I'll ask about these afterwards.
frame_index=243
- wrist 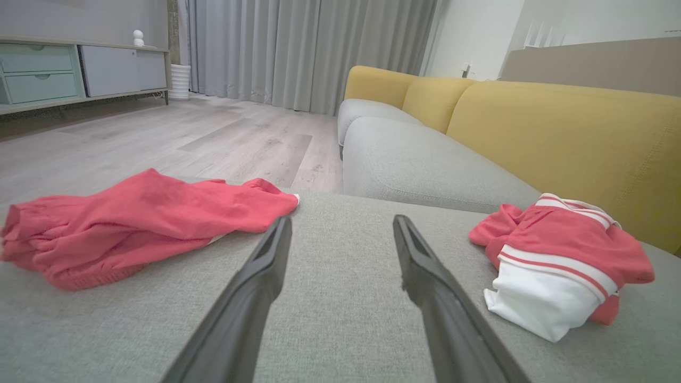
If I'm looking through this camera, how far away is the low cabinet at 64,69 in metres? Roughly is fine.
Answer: The low cabinet at 64,69 sits about 1.4 meters away.
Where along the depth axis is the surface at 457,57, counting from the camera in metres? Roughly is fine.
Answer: Roughly 2.3 meters from the viewpoint.
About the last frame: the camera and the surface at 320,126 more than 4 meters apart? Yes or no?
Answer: no
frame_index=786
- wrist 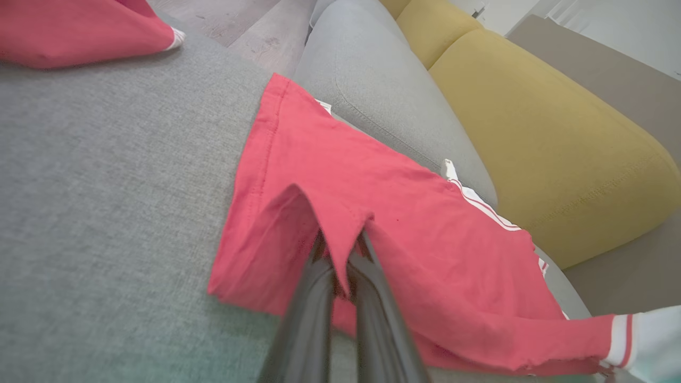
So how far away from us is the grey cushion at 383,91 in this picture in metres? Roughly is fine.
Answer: Estimated at 0.5 meters.
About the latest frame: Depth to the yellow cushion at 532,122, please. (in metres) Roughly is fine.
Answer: Approximately 0.8 meters.
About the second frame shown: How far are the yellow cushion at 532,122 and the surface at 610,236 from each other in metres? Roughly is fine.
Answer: Straight line: 0.4 meters.
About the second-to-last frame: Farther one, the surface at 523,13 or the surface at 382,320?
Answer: That would be the surface at 523,13.
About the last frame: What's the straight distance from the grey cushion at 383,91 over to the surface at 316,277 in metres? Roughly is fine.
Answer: Somewhere around 0.5 meters.
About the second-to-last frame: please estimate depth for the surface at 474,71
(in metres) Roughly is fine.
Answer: Maybe 2.0 meters.
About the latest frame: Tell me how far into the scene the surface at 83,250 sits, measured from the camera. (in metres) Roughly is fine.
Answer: 0.1 meters.
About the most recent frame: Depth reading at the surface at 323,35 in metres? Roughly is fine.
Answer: Estimated at 0.8 meters.
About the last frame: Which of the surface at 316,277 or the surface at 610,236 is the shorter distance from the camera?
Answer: The surface at 316,277 is closer.
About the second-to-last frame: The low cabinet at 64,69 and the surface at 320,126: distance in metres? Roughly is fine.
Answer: Roughly 2.0 meters.
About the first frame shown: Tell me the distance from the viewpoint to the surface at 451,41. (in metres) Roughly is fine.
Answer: Close to 2.5 meters.
